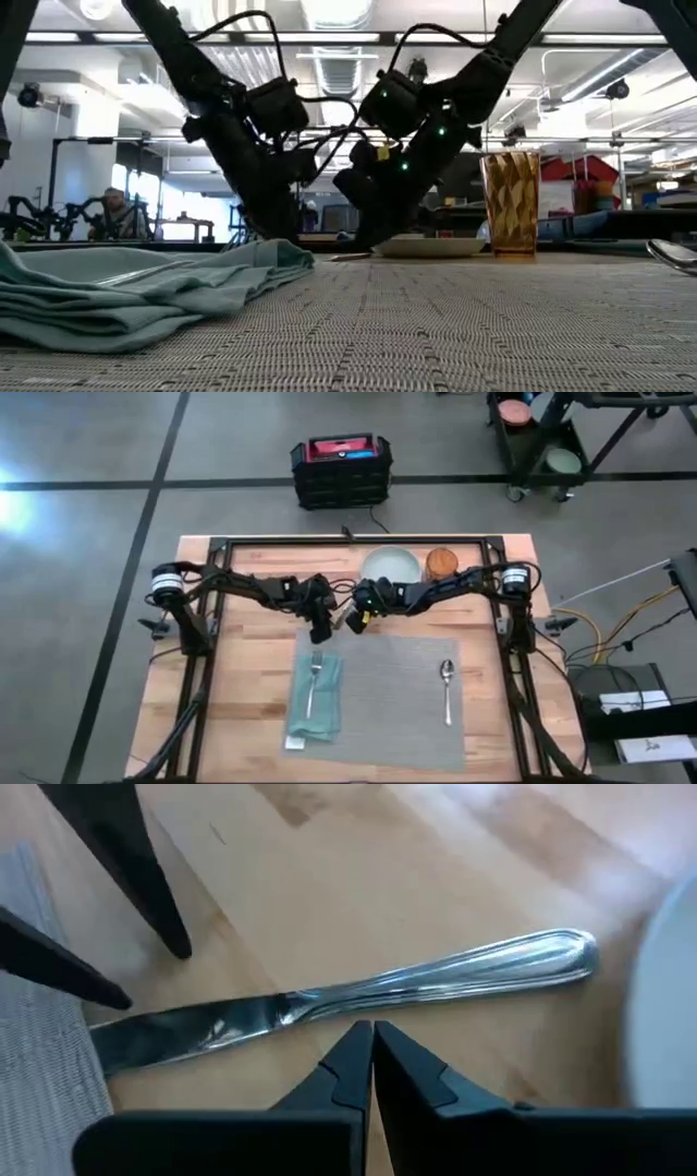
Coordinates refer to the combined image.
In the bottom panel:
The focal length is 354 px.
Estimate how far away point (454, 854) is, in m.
0.168
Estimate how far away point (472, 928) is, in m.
0.151
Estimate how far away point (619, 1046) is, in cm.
12.6
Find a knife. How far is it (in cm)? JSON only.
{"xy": [359, 997], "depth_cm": 14.2}
